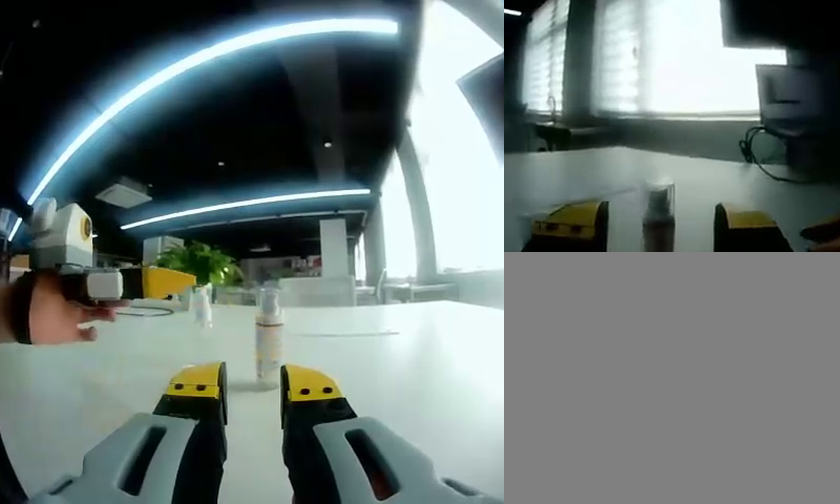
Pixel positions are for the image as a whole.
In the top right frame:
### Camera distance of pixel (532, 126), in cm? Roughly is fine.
About 226 centimeters.

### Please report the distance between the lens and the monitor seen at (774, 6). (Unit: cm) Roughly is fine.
About 87 centimeters.

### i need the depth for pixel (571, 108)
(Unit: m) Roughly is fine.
About 2.49 meters.

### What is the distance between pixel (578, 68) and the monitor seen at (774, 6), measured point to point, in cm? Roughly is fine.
About 211 centimeters.

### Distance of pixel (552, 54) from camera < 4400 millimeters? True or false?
True.

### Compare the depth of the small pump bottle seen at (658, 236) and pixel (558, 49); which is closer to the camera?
The small pump bottle seen at (658, 236).

